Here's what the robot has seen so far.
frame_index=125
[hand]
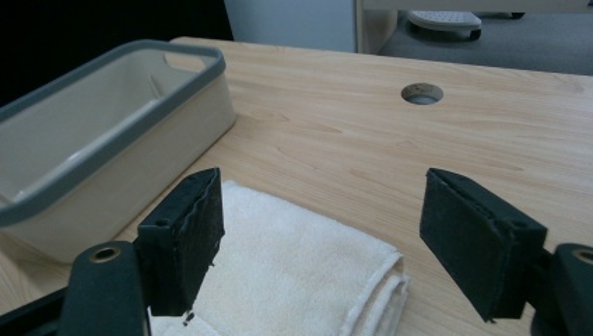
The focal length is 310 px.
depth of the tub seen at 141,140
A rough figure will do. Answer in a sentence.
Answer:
Its depth is about 28 cm.
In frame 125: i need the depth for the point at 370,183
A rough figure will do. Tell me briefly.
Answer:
29 cm, roughly.
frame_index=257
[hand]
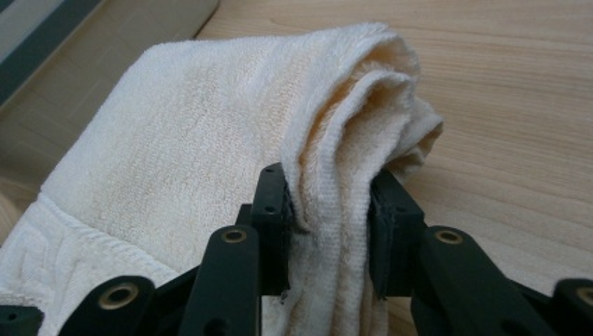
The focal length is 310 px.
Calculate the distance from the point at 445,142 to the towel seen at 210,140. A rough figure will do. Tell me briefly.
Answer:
Somewhere around 11 cm.
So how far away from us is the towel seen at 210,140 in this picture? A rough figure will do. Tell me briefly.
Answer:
Roughly 11 cm from the viewpoint.
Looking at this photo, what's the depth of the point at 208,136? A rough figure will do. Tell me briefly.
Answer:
Approximately 11 cm.
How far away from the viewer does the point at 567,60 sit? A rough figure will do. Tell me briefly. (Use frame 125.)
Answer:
Around 130 cm.
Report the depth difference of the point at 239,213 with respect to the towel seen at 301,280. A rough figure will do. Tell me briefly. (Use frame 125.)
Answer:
Around 4 cm deeper.
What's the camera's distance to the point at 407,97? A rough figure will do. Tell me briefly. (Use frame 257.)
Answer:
Close to 9 cm.
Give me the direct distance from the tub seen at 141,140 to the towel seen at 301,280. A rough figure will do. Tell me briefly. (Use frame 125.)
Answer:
20 cm
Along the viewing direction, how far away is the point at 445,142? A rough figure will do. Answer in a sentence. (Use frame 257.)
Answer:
The camera is 15 cm from the point at 445,142.
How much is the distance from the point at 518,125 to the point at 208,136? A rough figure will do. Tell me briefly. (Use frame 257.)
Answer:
Best guess: 13 cm.
